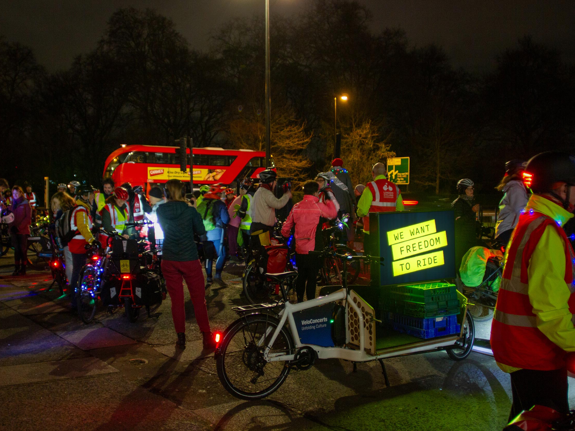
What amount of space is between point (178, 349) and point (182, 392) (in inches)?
53.3

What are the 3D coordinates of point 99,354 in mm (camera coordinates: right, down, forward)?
(-2141, 1582, 5875)

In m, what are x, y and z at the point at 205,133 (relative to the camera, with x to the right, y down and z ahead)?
(-6.81, -6.77, 42.98)

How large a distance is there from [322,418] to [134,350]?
109 inches

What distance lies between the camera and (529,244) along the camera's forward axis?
2.62 meters

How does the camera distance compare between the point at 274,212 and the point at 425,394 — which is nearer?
the point at 425,394

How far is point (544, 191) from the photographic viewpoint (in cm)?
273

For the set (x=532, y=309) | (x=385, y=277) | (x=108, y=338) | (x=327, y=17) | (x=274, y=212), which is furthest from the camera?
(x=327, y=17)

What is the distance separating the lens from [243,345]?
460 cm

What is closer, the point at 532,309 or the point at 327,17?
the point at 532,309

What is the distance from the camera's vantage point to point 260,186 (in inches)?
362

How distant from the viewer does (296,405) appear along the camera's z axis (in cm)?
458

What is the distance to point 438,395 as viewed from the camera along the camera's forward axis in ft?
15.7

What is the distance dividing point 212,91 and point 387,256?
37.2 meters

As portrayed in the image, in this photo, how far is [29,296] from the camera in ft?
29.6

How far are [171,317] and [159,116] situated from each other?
115 feet

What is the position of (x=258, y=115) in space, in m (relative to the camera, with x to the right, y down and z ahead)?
(-1.74, -6.00, 31.20)

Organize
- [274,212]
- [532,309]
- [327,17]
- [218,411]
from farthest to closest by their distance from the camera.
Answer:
[327,17]
[274,212]
[218,411]
[532,309]

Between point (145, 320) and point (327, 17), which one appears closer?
point (145, 320)

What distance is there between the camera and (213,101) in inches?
1627

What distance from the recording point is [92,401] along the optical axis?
4521 mm

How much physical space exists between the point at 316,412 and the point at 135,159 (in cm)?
3079

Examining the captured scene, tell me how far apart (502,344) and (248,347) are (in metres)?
2.43
